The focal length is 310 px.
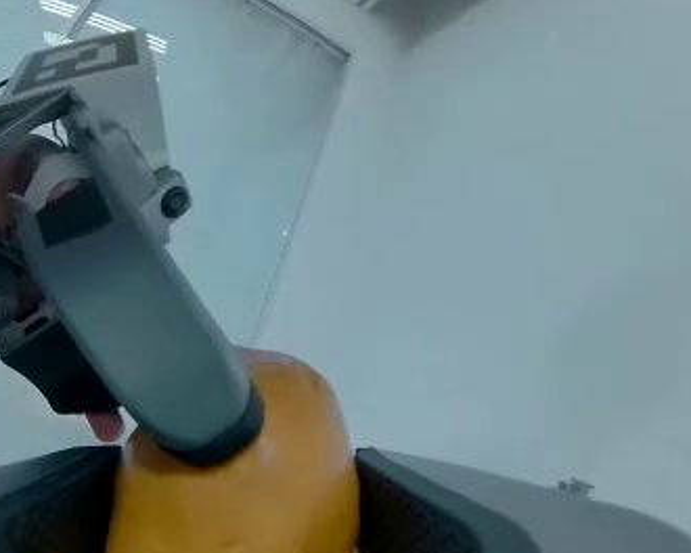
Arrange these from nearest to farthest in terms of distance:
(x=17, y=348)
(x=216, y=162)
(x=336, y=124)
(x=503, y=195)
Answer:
(x=17, y=348) < (x=503, y=195) < (x=216, y=162) < (x=336, y=124)

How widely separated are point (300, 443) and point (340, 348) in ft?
3.040

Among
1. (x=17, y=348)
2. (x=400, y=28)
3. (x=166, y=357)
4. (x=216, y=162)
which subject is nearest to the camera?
(x=166, y=357)

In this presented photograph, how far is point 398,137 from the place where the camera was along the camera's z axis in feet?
4.180

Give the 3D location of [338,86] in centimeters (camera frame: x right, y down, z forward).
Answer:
(0.6, -88.8, 141.5)

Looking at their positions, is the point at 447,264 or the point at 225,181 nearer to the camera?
the point at 447,264

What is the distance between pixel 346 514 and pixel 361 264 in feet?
3.327

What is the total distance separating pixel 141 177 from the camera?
11.2 cm

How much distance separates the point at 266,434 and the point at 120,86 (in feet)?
0.399

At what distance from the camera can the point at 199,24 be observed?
40.30 inches

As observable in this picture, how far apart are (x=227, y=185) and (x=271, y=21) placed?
2.716 feet

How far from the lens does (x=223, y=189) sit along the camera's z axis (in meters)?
1.105

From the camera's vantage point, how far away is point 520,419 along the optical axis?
0.625 metres

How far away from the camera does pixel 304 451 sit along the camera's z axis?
2.61 inches

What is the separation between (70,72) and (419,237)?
3.169 ft

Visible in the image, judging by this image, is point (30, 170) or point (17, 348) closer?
point (30, 170)

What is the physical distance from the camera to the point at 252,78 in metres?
1.165

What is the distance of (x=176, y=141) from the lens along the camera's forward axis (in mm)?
998

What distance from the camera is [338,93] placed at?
141.2 cm

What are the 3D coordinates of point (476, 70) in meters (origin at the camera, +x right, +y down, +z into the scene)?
(0.537, -0.771, 1.138)

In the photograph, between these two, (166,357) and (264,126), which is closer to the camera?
(166,357)

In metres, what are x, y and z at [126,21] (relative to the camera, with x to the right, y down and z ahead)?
(-0.757, -1.028, 0.852)

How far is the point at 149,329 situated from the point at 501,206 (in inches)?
37.49
